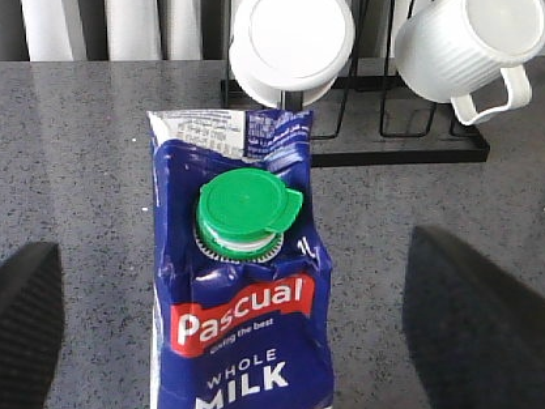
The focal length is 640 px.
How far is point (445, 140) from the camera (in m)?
0.581
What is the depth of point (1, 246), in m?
0.452
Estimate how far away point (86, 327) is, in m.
0.398
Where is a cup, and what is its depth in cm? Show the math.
Pixel: (475, 37)
Edge pixels: (421, 96), (544, 4)
Size in the image = √((544 - 421)² + (96 - 4)²) = 154 px
Actual size ≈ 11.5 cm
Distance = focal length × actual size / size in the image = 640 × 11.5 / 154 = 47.8 cm
